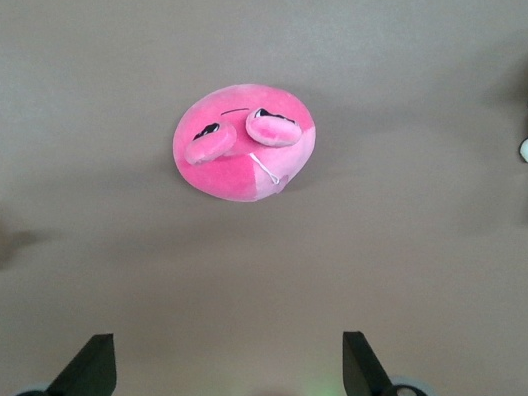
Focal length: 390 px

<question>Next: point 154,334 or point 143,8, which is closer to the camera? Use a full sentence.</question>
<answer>Between point 154,334 and point 143,8, the lens is nearest to point 143,8.</answer>
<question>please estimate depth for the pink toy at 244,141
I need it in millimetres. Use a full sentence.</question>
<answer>The distance between the lens and the pink toy at 244,141 is 440 mm.</answer>
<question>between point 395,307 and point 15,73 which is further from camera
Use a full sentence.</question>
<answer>Measured from the camera, the farther of point 395,307 and point 15,73 is point 395,307.</answer>
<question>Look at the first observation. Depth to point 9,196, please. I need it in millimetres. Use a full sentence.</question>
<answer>Looking through the camera, point 9,196 is about 613 mm away.</answer>
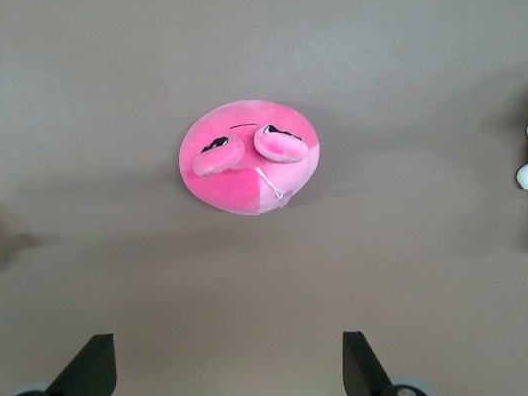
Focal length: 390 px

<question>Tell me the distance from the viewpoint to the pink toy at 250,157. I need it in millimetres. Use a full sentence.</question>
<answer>The depth at the pink toy at 250,157 is 452 mm.</answer>
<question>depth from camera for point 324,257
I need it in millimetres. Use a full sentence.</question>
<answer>Along the camera's viewing axis, point 324,257 is 636 mm out.</answer>
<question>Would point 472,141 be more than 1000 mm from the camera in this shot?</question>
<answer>No</answer>
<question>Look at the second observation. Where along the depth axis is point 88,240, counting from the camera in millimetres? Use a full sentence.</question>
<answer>Along the camera's viewing axis, point 88,240 is 631 mm out.</answer>
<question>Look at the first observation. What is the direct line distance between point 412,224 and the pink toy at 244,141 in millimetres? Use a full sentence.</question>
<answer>The distance separating point 412,224 and the pink toy at 244,141 is roughly 332 mm.</answer>
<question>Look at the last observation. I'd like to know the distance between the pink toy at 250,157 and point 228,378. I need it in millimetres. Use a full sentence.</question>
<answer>The vector from the pink toy at 250,157 to point 228,378 has a length of 441 mm.</answer>
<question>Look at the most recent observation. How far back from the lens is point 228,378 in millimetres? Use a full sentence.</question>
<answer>The distance from the camera to point 228,378 is 687 mm.</answer>
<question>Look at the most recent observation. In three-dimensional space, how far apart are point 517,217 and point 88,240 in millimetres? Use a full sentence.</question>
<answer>Measured in 3D, the distance from point 517,217 to point 88,240 is 694 mm.</answer>
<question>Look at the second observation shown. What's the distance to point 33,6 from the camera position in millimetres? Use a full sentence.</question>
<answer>In camera coordinates, point 33,6 has a depth of 553 mm.</answer>
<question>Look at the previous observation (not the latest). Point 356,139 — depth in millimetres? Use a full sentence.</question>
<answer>The z-distance from the camera to point 356,139 is 587 mm.</answer>
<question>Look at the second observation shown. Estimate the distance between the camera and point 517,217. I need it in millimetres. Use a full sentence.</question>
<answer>Along the camera's viewing axis, point 517,217 is 619 mm out.</answer>
